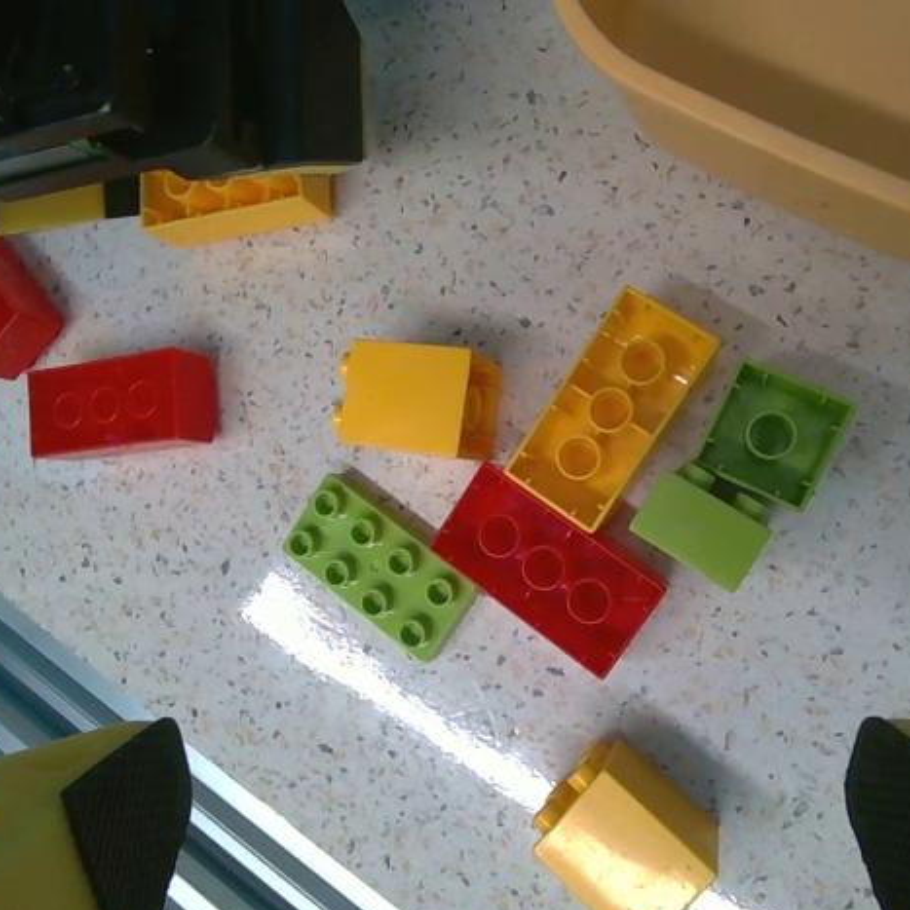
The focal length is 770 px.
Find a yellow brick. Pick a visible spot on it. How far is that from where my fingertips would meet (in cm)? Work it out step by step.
Where the fingertips would meet: pixel (516, 758), depth: about 9.3 cm
Yellow brick: pixel (414, 398), depth: about 22.1 cm
Ahead = object depth - fingertip depth = 22.1 - 9.3 = 12.8 cm
Right of the fingertips: about -2.8 cm
Down from the fingertips: about -5.7 cm
Straight-line distance = sqrt(ahead^2 + right^2 + down^2) = sqrt(12.8^2 + (-2.8)^2 + (-5.7)^2) = 14.3 cm
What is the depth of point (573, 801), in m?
0.20
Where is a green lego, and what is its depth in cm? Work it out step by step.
Pixel: (382, 573)
Edge pixels: (307, 510), (453, 630)
Apparent span = sqrt((453 - 307)^2 + (630 - 510)^2) = 189 px
Actual span: about 6.3 cm
Depth = focal length * actual span / apparent span = 770 * 6.3 / 189 = 25.7 cm
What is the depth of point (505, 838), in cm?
24.0
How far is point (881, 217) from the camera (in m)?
0.17
